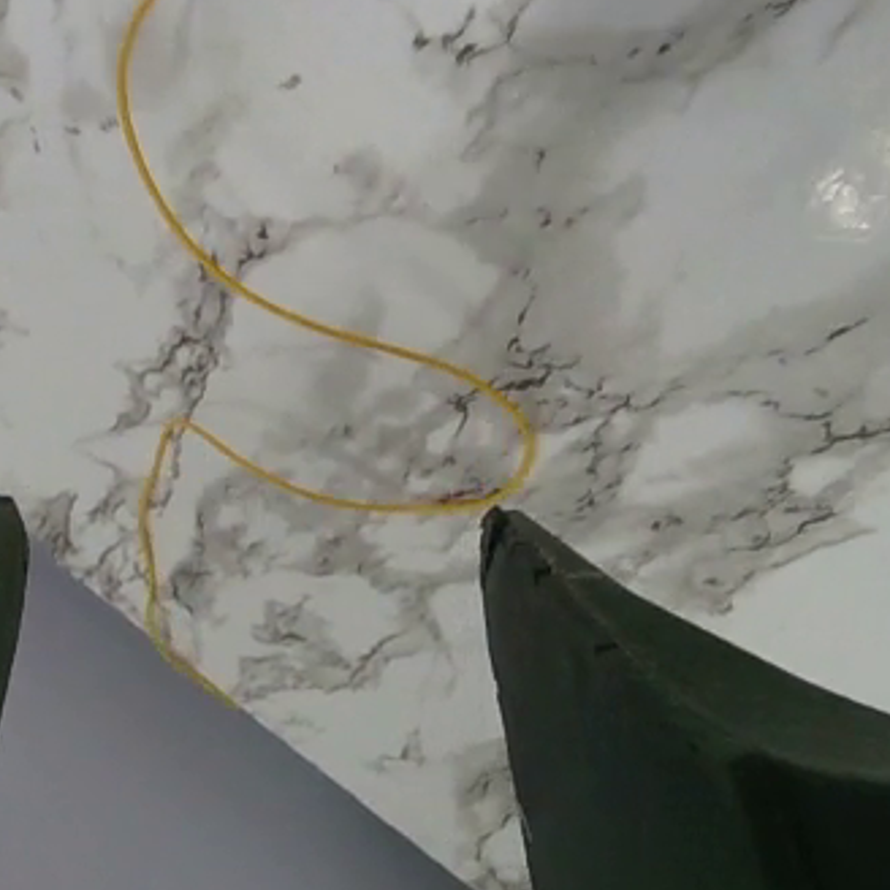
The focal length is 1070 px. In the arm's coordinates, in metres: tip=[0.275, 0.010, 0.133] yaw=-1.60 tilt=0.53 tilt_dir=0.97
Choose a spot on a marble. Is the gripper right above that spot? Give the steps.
Marble: at (704, 104)
Where the gripper would land: (503, 215)
Offset right in the picture ≈ 0.038 m
Offset up in the picture ≈ 0.031 m
Picture right, in the arm's axes = (cos(yaw), sin(yaw)) = (cos(-1.60), sin(-1.60)) = (-0.029, -1.000)
Picture up, in the arm's axes = (-sin(yaw), cos(yaw)) = (1.000, -0.029)
Move = offset right × picture right + offset up × picture up = 0.038 × (-0.029, -1.000) + 0.031 × (1.000, -0.029) = (0.030, -0.039) m
New position = tip + move = (0.275, 0.010) + (0.030, -0.039) = (0.305, -0.029) m
Length of the move = √(0.030² + (-0.039)²) = 0.049 m
Lined up (within 0.02 m)? 0.049 ≥ 0.02, so no
